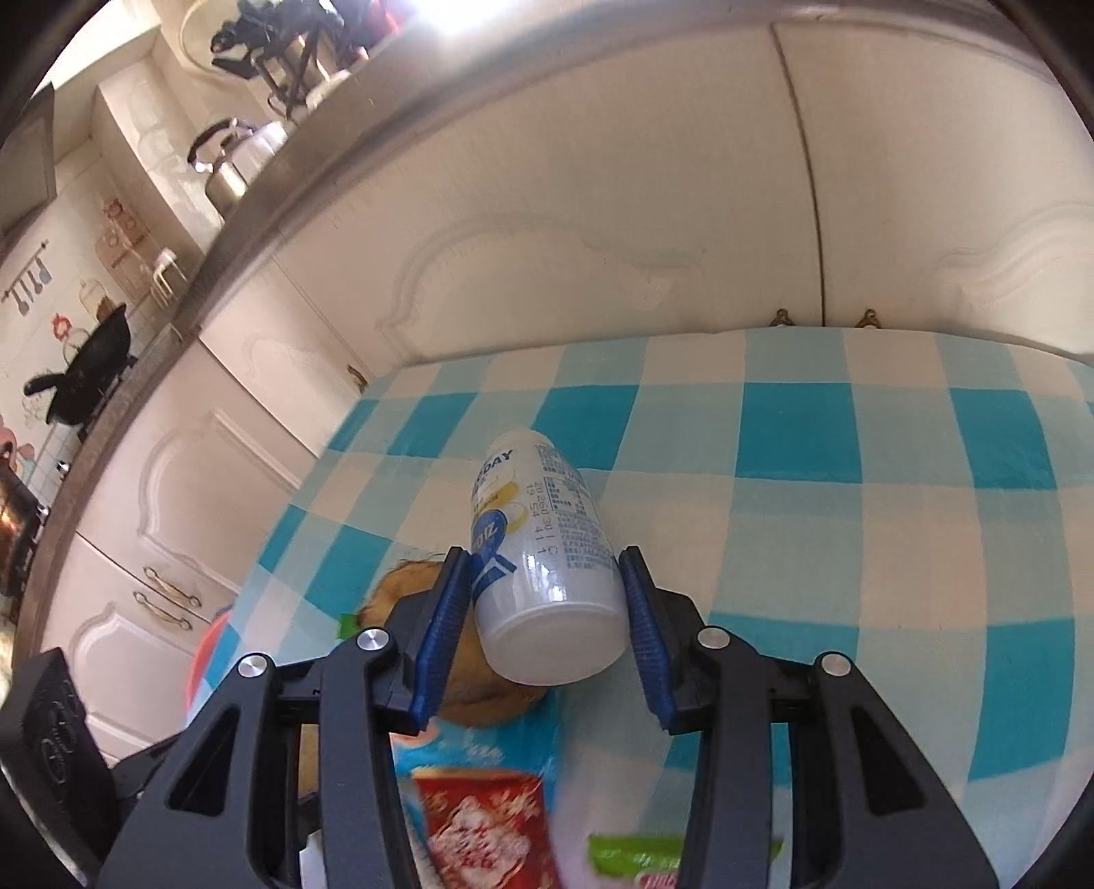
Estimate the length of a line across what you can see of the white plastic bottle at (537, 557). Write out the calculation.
True size ≈ 3.6 cm
Endpoints: (476, 572), (607, 540)
Apparent size = sqrt((607 - 476)^2 + (572 - 540)^2) = 135 px
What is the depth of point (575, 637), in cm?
9.3
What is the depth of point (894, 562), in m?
0.109
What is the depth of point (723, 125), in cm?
13.3
